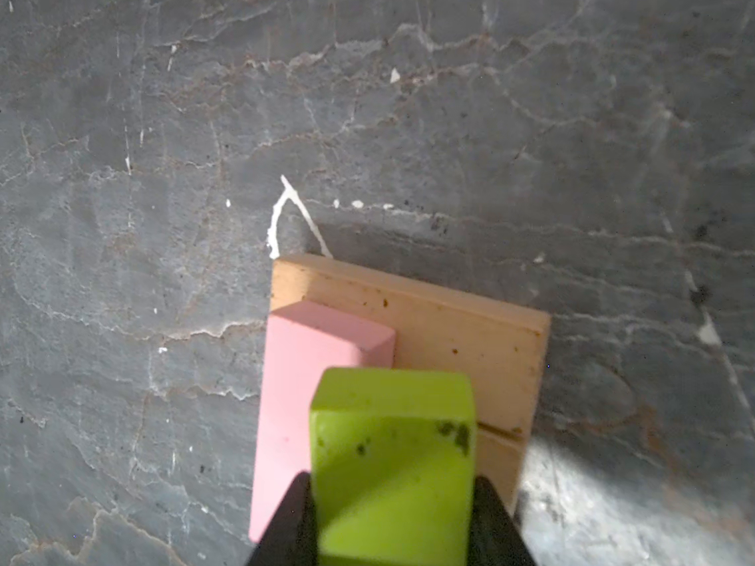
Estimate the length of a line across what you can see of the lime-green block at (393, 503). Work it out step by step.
Physical size ≈ 2.8 cm
Edges: (314, 503), (471, 503)
Apparent size = 471 - 314 = 157 px
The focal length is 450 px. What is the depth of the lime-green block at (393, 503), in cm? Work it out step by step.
Distance = focal length × physical size / apparent size = 450 × 2.8 / 157 = 8.0 cm
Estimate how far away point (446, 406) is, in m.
0.079
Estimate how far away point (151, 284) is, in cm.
17.2
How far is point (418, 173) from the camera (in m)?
0.120
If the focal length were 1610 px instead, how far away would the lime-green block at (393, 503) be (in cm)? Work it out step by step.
Distance = focal length × physical size / apparent size = 1610 × 2.8 / 157 = 28.7 cm
